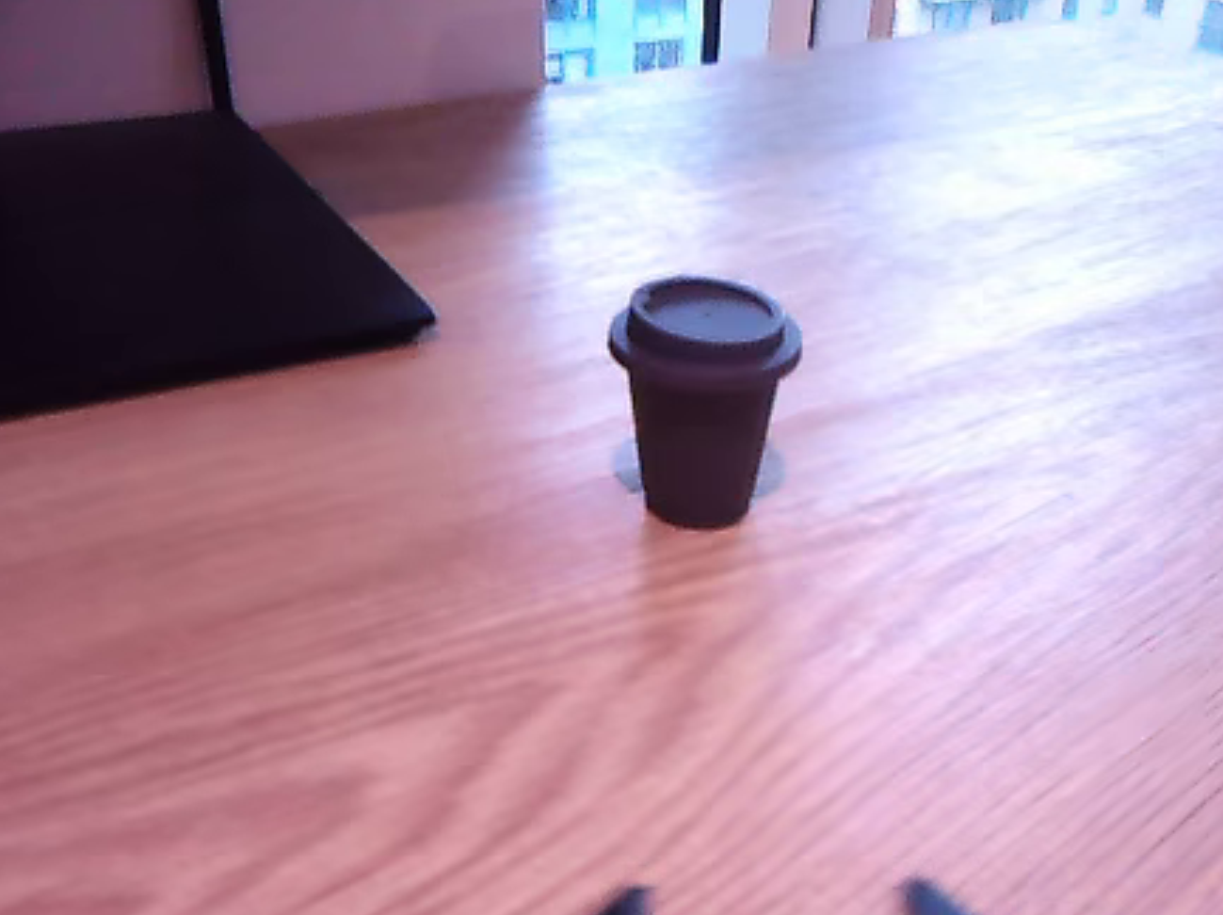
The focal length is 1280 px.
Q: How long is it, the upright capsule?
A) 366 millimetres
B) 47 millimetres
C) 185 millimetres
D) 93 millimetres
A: B)
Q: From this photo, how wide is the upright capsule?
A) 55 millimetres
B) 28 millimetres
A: B)
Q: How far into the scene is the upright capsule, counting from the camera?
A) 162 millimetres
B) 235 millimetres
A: B)
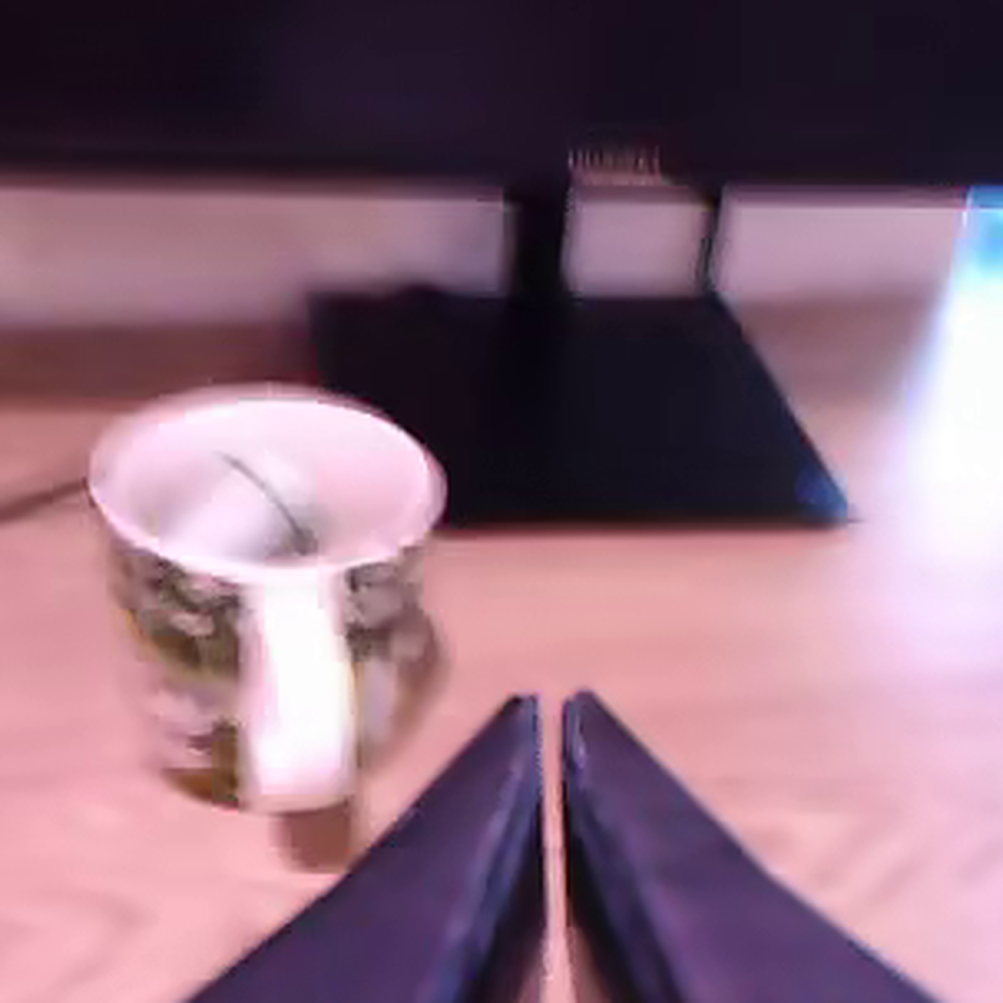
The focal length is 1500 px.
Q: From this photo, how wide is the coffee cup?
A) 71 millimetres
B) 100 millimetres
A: A)
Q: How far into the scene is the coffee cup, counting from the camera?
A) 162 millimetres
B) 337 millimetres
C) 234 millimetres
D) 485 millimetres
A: B)
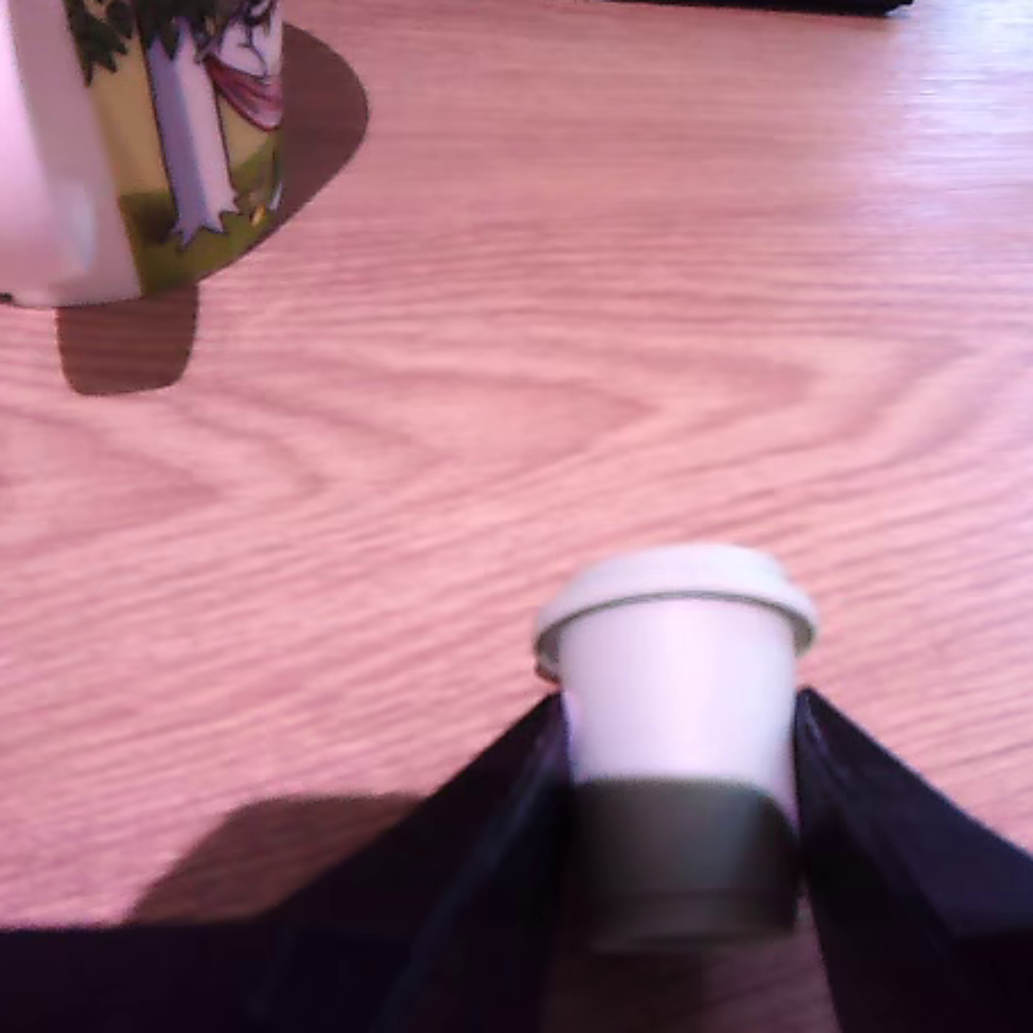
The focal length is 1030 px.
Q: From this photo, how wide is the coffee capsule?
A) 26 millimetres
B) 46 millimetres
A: A)
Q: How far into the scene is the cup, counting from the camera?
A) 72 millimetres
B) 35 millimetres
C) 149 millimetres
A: C)
